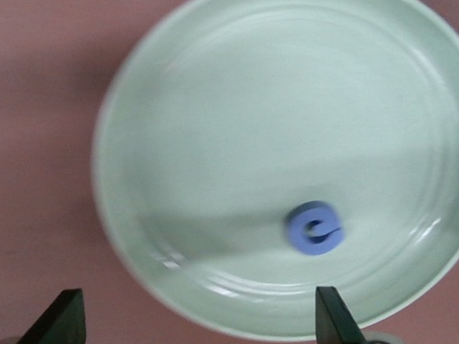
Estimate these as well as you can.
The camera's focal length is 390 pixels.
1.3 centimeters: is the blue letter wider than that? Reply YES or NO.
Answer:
YES
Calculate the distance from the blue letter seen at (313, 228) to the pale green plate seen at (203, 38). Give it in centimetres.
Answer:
11.9 centimeters
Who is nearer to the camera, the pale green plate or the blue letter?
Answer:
the pale green plate
